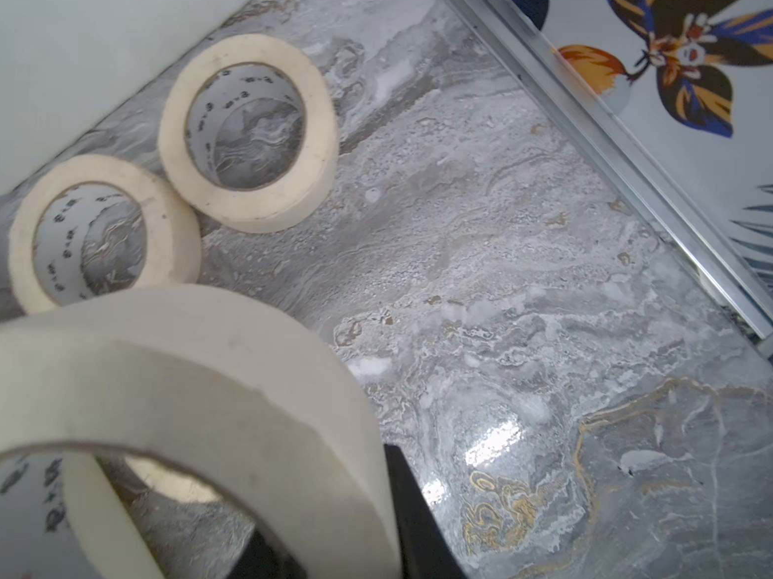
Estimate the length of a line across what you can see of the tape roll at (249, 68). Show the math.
Actual size ≈ 11.4 cm
Edge pixels: (211, 216), (297, 49)
Size in pixels = √((297 − 211)² + (216 − 49)²) = 188 px
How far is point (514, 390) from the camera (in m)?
0.222
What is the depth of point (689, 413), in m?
0.212
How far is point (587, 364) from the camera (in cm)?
22.0
